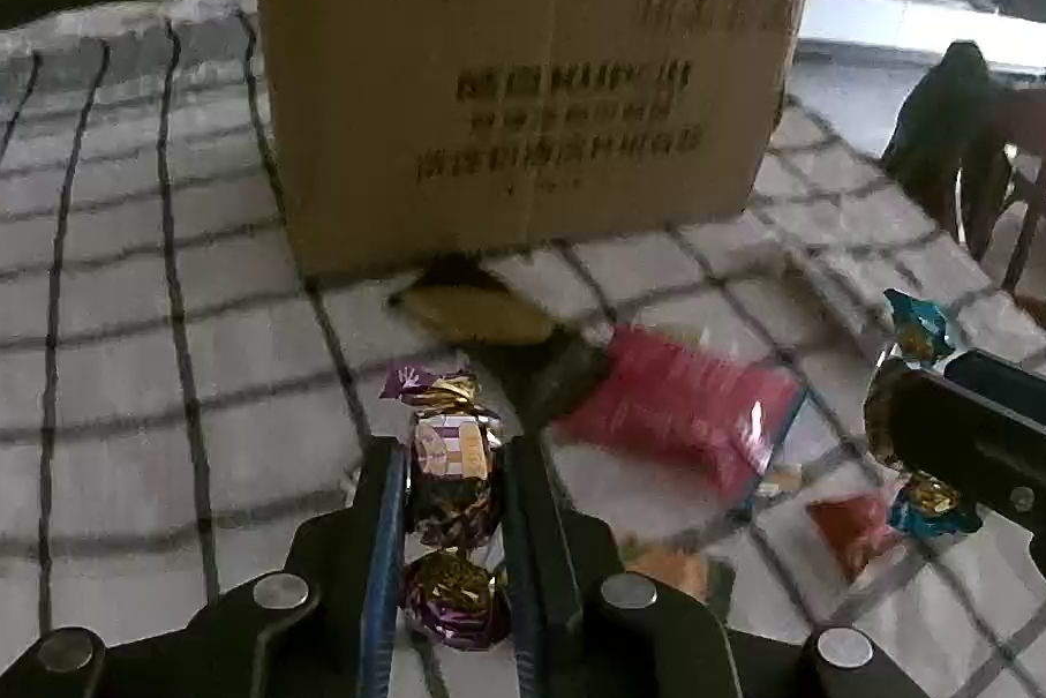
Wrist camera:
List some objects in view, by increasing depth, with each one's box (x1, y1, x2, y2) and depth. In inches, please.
1. red candy wrapper: [806, 493, 901, 583], 7.7 in
2. red candy wrapper: [556, 325, 806, 498], 8.8 in
3. dark chair: [880, 40, 1002, 231], 17.1 in

